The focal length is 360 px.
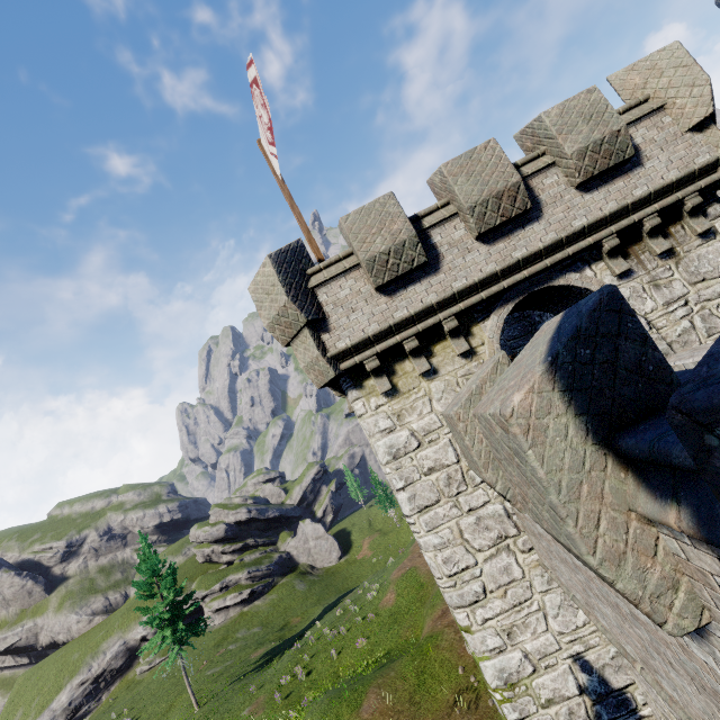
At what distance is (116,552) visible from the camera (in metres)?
71.9

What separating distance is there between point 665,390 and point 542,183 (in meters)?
7.39

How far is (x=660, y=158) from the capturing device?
8070 millimetres

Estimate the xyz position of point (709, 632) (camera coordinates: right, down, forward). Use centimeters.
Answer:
(242, 189, 249)

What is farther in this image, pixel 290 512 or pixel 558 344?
pixel 290 512

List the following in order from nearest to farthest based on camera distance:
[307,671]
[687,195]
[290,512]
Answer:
1. [687,195]
2. [307,671]
3. [290,512]

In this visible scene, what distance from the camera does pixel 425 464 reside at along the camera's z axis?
8.12 metres

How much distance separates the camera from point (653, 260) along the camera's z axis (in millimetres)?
8219

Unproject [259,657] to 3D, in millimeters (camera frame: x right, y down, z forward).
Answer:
(-10366, 30634, 37062)

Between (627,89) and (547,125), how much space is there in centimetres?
260

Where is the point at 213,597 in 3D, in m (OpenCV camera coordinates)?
(-21.70, 35.17, 53.22)

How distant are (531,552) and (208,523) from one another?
225ft

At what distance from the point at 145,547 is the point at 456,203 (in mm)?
39320

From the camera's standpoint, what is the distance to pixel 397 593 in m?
28.2

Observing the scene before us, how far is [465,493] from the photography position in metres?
7.95

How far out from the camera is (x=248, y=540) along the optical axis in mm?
63469

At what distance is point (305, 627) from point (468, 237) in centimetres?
4555

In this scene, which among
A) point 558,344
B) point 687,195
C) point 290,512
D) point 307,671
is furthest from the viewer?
point 290,512

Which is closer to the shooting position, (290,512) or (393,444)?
(393,444)

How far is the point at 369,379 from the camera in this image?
8.55 meters

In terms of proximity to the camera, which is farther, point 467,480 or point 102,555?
point 102,555

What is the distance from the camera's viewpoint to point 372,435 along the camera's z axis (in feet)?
27.7

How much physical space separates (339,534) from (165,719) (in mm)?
37926
